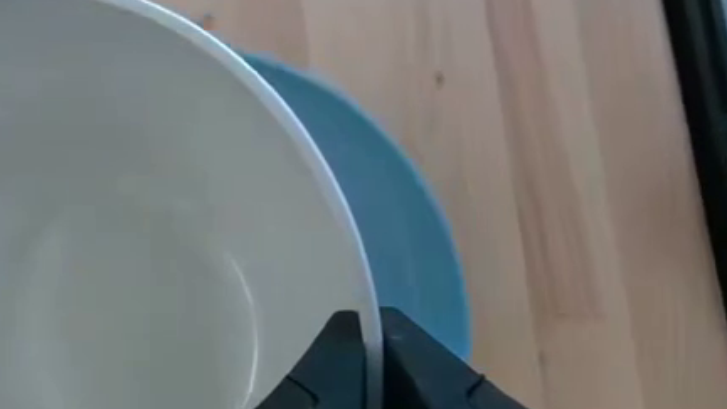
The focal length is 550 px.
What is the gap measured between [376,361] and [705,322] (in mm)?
252

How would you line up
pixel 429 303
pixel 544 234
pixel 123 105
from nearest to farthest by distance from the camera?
pixel 123 105, pixel 429 303, pixel 544 234

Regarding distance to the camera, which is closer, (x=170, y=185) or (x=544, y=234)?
(x=170, y=185)

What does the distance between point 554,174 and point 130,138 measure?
0.218 meters

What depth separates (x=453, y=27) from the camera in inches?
11.96

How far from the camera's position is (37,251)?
140 millimetres

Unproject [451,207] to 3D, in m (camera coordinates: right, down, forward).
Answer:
(0.043, 0.002, 0.277)

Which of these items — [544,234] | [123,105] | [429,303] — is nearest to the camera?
[123,105]

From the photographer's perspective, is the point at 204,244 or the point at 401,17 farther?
the point at 401,17

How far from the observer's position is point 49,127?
130mm

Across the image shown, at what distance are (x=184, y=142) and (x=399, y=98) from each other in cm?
17.6

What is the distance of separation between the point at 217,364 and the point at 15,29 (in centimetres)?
9.2

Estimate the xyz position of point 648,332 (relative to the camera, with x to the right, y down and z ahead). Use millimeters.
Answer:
(137, 62, 271)

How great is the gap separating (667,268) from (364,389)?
25.6cm

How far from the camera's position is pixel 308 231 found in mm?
120

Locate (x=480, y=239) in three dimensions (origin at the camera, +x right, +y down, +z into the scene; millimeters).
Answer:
(57, 18, 274)

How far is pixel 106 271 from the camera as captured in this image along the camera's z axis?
141 millimetres

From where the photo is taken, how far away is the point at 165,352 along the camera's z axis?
0.460 ft

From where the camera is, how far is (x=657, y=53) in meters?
0.311

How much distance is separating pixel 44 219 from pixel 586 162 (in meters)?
0.251

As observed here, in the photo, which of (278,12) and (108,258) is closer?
(108,258)

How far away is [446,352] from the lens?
0.276ft

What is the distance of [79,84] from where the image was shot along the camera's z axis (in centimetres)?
12.4
